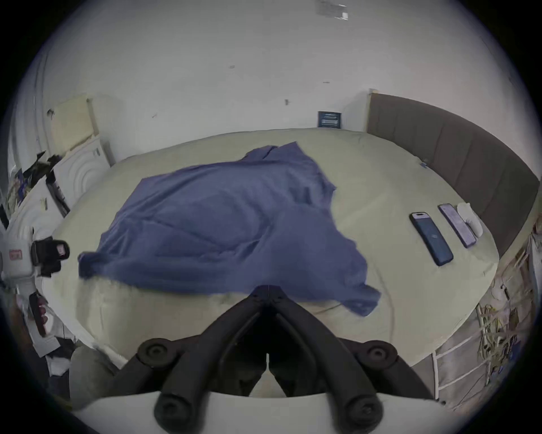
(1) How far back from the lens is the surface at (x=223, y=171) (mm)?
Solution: 454
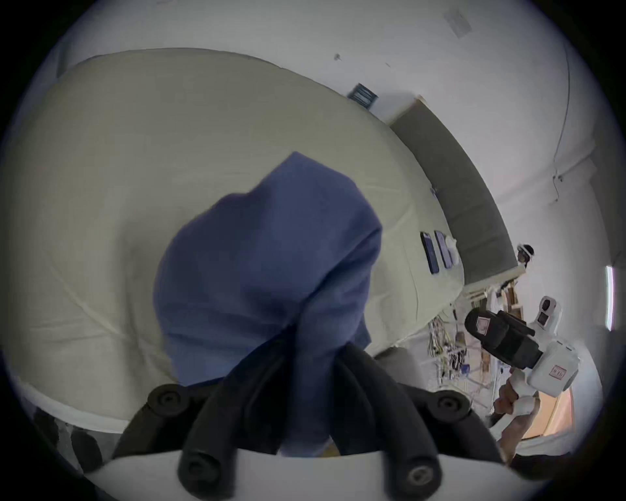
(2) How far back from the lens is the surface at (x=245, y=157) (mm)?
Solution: 274
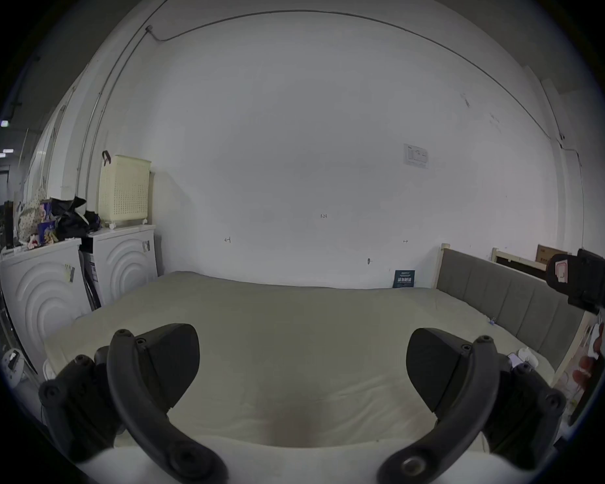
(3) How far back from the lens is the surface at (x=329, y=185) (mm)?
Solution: 1156
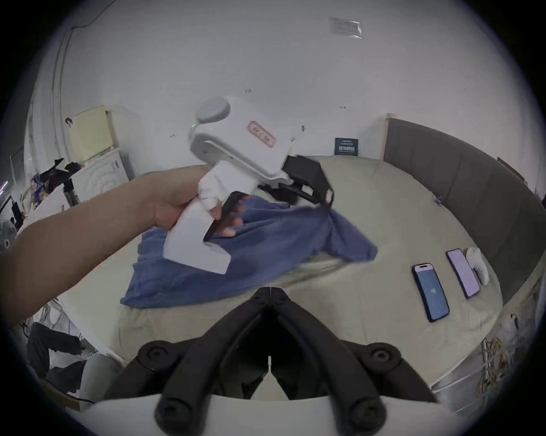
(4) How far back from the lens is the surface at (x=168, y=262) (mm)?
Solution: 344
